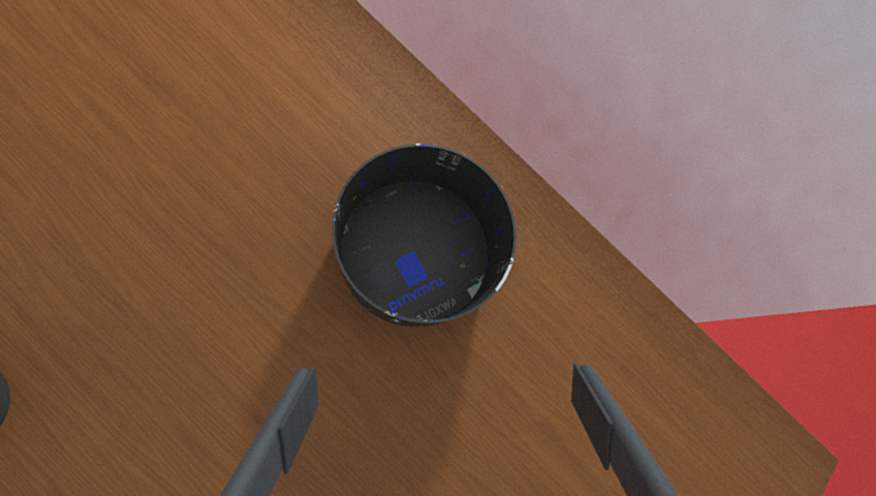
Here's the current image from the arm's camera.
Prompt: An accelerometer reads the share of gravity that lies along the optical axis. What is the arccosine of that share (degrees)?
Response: 17

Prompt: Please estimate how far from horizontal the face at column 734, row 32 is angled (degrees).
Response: 90

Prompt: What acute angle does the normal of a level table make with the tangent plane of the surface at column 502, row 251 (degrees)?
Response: 1

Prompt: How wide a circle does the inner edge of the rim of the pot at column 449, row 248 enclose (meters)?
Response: 0.184

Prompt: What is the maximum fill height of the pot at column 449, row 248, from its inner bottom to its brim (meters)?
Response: 0.090

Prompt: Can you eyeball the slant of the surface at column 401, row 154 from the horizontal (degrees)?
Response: 89

